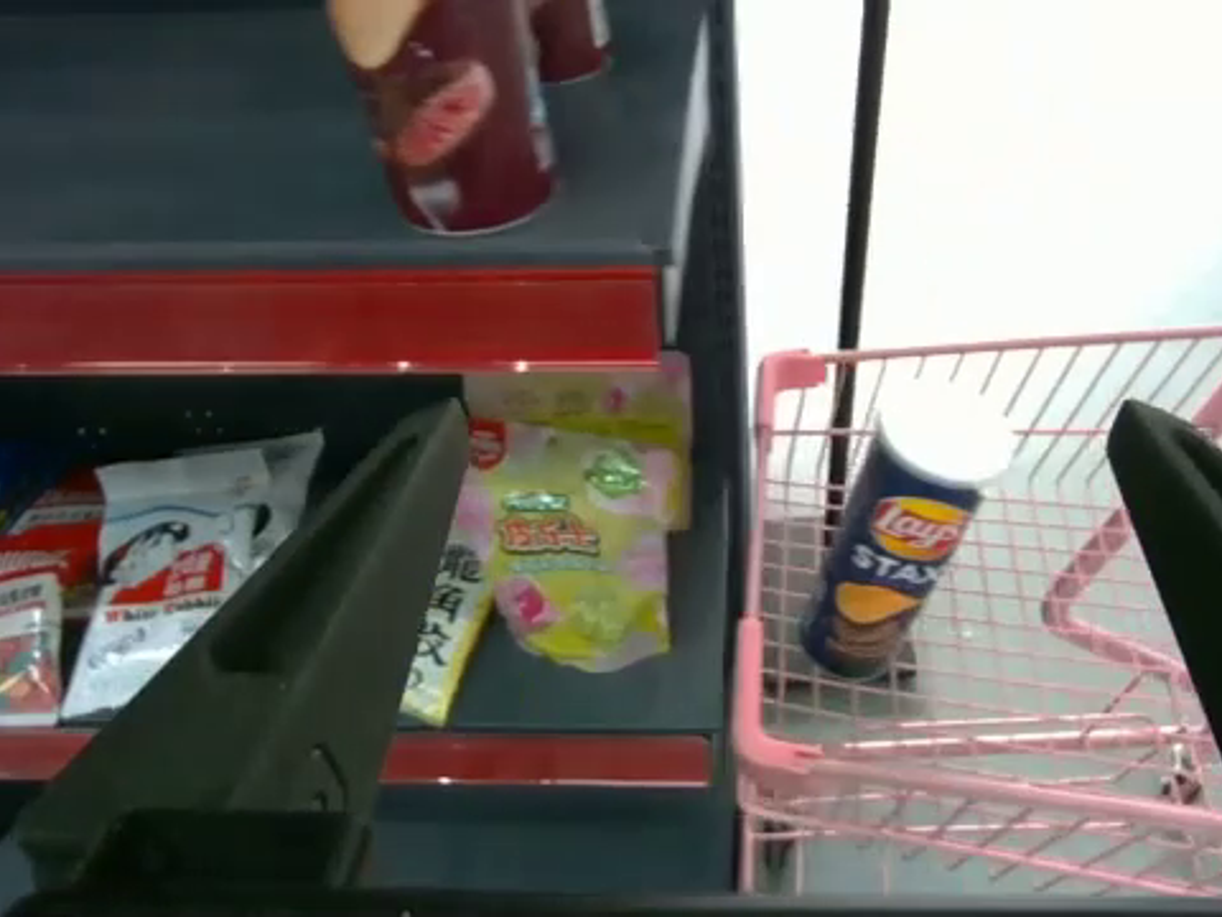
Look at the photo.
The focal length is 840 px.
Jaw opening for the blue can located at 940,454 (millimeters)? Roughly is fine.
Somewhere near 62 millimeters.
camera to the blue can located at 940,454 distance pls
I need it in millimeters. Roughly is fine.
Roughly 405 millimeters.
